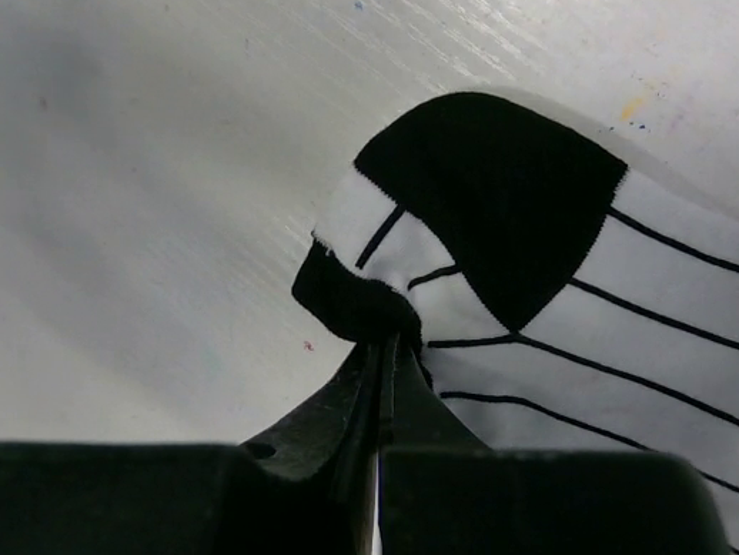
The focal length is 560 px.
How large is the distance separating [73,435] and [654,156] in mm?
228

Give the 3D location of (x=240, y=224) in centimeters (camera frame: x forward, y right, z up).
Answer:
(16.2, -3.6, 1.5)

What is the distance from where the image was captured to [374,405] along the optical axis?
0.097 m

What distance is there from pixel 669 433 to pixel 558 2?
0.099 meters

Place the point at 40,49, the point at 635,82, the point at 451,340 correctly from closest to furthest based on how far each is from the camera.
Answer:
the point at 635,82 < the point at 451,340 < the point at 40,49

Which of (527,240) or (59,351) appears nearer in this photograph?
(527,240)

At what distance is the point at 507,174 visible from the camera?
0.383 ft

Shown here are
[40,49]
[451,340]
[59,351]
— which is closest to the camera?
[451,340]

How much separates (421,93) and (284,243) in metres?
0.056

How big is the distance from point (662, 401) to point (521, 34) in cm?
8.8

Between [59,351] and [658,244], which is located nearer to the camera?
[658,244]

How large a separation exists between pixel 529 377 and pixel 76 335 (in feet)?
0.527

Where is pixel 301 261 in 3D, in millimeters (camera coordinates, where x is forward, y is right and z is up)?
(158, -19, 4)

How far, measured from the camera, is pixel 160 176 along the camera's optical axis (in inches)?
6.57

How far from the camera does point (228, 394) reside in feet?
0.611

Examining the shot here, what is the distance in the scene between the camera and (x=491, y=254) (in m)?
0.124

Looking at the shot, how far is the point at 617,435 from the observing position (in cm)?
13.2

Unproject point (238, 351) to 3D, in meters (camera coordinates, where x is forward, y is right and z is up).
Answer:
(0.178, -0.041, -0.023)

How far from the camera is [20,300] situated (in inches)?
8.33

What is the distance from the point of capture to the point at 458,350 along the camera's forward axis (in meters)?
0.138

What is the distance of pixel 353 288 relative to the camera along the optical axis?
0.451 feet

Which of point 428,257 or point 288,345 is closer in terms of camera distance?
point 428,257

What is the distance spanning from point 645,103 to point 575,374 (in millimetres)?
62
